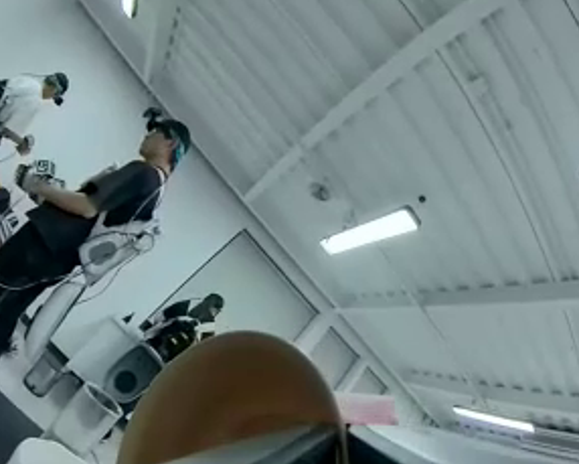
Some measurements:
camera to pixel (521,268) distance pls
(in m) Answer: 1.96
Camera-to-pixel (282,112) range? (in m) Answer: 2.76
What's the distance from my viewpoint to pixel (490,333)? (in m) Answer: 2.59
